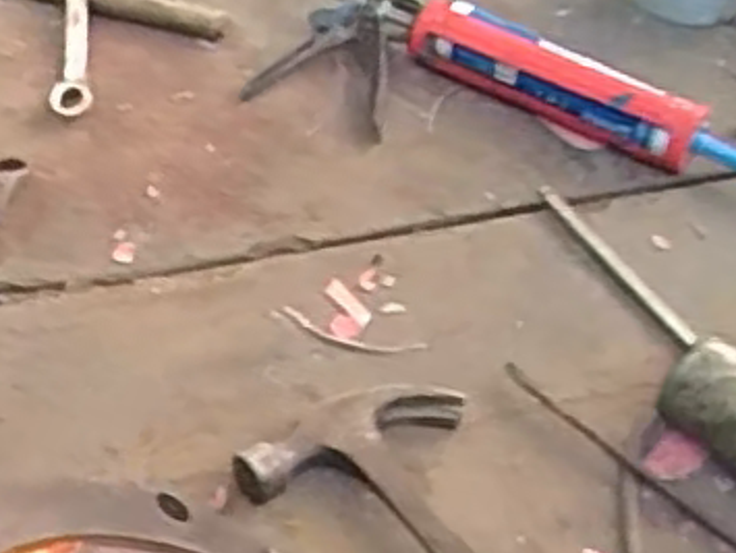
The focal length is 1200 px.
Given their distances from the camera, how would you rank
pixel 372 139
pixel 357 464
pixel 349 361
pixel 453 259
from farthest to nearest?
pixel 372 139 > pixel 453 259 > pixel 349 361 > pixel 357 464

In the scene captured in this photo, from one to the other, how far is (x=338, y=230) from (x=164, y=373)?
173 millimetres

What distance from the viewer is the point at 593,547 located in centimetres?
66.8

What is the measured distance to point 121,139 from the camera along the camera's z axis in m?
0.907

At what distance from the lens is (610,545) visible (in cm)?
66.9

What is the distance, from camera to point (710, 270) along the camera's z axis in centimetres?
85.9

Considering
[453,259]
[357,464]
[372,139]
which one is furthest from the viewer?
[372,139]

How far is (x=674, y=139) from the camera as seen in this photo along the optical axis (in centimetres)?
90.0

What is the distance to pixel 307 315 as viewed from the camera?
0.773 meters

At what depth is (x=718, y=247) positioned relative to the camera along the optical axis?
86.7 centimetres

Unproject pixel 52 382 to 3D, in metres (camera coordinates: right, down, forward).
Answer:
(-0.187, 0.063, 0.717)

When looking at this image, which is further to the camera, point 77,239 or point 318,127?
point 318,127

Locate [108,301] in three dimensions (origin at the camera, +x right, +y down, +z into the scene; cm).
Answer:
(-16.7, 1.6, 77.5)

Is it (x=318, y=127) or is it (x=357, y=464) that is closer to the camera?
(x=357, y=464)

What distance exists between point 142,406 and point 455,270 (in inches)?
9.20

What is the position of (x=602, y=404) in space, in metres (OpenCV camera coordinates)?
(0.145, 0.079, 0.742)

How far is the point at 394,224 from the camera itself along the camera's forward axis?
844 mm

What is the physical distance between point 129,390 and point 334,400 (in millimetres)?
125

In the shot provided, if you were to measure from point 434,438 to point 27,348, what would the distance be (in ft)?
0.831

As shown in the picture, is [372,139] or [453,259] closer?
[453,259]

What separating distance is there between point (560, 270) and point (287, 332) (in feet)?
0.657

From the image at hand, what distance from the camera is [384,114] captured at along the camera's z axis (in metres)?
0.918

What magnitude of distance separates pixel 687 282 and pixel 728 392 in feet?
0.585
